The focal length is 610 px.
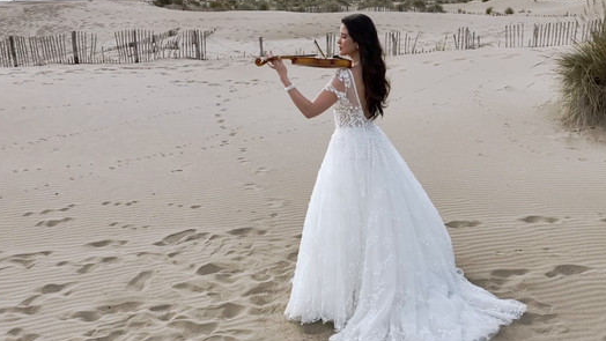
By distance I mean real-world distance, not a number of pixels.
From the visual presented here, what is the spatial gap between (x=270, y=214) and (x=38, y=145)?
5.06 metres

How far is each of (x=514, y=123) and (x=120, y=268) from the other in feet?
20.3

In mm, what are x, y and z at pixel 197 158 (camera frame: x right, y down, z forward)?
(-1435, -160, 8403)

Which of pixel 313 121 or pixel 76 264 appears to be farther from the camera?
pixel 313 121

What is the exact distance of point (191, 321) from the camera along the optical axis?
4081 millimetres

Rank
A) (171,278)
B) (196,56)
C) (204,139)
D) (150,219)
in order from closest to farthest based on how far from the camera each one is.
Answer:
(171,278) < (150,219) < (204,139) < (196,56)

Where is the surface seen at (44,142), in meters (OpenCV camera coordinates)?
(-3.97, -0.43, 9.62)

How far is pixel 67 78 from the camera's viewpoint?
14884mm

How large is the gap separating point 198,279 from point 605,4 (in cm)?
688

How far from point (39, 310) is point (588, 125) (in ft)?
23.1

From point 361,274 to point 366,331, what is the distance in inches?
13.6

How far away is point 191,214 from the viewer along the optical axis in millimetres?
6256

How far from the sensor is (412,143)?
8537 millimetres

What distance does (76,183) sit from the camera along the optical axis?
755 centimetres

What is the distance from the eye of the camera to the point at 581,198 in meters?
5.80

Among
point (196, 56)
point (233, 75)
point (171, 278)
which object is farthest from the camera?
point (196, 56)

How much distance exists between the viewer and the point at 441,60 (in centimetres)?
1413

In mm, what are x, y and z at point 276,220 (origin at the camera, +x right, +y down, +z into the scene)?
(-248, 482, 5954)

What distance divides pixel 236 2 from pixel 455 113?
3658 centimetres

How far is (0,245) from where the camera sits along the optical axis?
572 cm

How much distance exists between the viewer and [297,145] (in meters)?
8.86

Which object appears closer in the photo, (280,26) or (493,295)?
(493,295)

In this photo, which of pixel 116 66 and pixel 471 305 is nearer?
pixel 471 305
